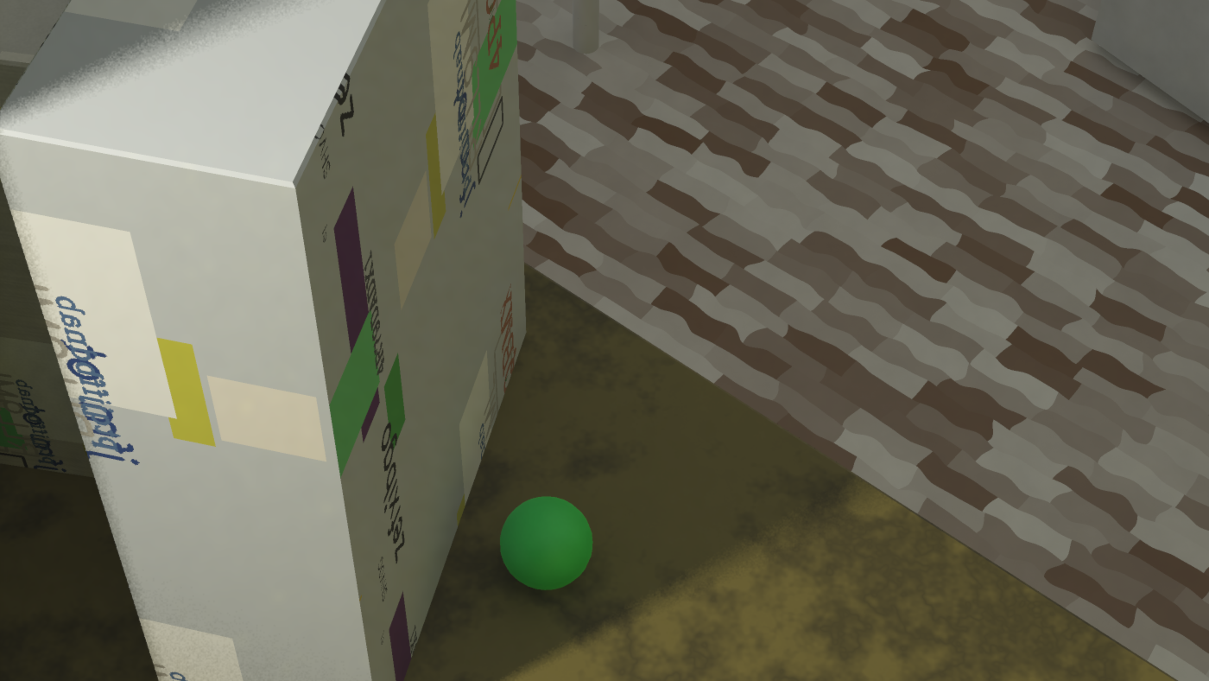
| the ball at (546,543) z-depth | 0.57 m. |
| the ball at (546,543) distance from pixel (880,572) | 0.10 m. |
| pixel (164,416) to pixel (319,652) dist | 0.10 m. |
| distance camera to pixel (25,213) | 0.41 m. |
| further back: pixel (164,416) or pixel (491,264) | Pixel (491,264). |
